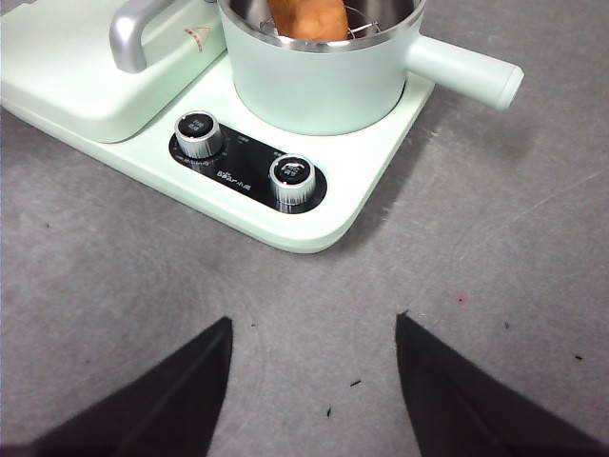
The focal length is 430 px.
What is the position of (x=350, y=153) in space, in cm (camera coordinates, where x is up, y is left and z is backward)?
(5.9, -3.1, -34.3)

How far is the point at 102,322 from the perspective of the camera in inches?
12.74

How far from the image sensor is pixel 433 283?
13.55 inches

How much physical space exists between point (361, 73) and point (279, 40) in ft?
0.203

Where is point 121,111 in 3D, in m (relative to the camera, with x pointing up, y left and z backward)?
(0.088, 0.145, -0.328)

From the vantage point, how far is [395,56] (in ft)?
1.014

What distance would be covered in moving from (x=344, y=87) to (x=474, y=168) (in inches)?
6.63

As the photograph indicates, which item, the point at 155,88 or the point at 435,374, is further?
the point at 155,88

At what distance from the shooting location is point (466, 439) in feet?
0.254

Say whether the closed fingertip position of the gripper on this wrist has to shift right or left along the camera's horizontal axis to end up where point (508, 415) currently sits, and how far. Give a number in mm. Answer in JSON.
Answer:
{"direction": "right", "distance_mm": 32}

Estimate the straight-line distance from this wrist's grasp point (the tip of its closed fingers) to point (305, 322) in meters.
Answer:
0.207

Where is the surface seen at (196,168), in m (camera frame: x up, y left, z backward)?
(0.045, 0.089, -0.331)

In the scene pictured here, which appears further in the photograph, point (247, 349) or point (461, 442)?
point (247, 349)

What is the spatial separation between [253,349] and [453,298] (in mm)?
159

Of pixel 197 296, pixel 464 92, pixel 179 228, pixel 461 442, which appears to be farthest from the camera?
pixel 179 228

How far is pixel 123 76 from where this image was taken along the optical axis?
13.22 inches

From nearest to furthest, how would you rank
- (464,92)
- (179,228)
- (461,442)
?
(461,442) → (464,92) → (179,228)

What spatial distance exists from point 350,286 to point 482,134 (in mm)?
216

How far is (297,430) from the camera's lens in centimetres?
28.6

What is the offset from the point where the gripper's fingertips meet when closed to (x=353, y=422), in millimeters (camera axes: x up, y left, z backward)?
(-101, -27, -166)

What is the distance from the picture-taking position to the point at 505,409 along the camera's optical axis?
7.5 cm

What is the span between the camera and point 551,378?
1.003 feet

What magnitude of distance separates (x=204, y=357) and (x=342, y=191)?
237mm

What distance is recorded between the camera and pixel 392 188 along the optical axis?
39.5cm

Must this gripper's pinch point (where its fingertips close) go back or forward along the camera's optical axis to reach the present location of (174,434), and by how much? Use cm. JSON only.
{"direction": "back", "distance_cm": 3.9}

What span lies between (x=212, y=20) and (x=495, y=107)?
25.0 cm

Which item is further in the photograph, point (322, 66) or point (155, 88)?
point (155, 88)
